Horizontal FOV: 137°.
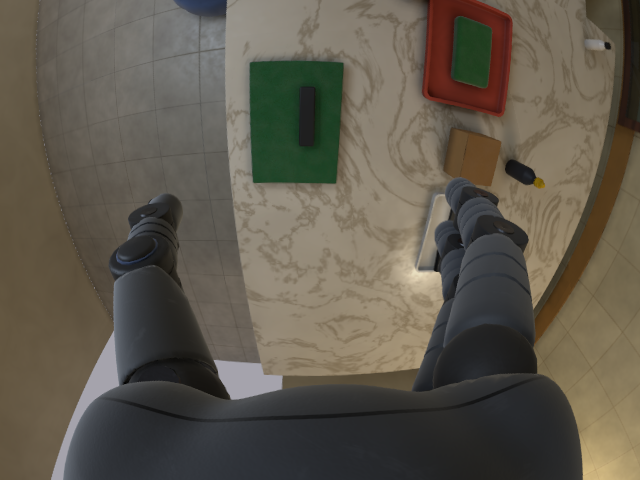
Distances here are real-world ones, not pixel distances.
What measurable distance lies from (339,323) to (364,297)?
0.174m

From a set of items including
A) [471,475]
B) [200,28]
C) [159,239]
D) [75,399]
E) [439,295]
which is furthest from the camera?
[75,399]

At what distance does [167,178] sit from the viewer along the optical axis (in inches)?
63.21

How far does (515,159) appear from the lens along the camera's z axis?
72.1 cm

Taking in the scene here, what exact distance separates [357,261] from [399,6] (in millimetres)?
812

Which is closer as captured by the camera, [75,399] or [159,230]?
[159,230]

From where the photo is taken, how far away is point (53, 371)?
4.303 feet

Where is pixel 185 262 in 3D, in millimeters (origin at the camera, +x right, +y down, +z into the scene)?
(-1096, 183, 1981)

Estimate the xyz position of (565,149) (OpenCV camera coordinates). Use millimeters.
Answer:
(963, -355, 687)

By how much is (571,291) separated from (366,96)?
1520 mm

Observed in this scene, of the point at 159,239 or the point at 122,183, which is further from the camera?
the point at 122,183

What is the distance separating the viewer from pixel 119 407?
0.028m

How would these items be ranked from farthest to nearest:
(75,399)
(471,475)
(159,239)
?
(75,399), (159,239), (471,475)

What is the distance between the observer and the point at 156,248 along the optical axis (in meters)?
0.087

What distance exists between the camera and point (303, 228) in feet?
2.741

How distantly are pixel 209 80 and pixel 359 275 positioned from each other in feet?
4.557

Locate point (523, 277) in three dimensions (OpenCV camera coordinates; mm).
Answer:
(59, 11, 61)

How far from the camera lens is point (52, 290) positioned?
4.906 ft

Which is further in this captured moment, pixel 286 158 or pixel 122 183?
pixel 122 183

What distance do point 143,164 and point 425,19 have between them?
1836 mm

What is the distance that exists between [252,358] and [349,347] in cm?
193.7

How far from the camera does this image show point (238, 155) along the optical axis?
702mm

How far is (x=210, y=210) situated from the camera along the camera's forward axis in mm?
1755
